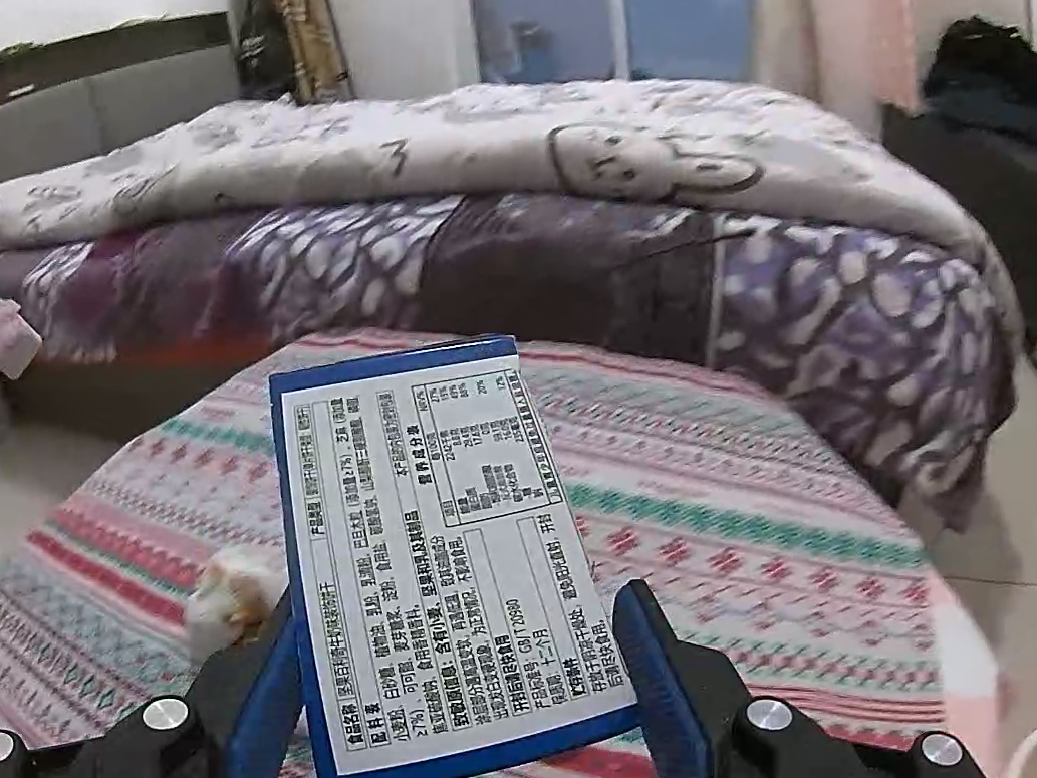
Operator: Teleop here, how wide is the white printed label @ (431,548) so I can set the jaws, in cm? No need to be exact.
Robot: It's about 5cm across.
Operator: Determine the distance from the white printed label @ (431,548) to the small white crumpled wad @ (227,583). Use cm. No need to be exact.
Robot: approx 22cm
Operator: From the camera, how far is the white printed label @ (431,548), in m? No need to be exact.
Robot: I'd say 0.11m.
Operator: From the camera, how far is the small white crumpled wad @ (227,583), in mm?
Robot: Maybe 291mm.
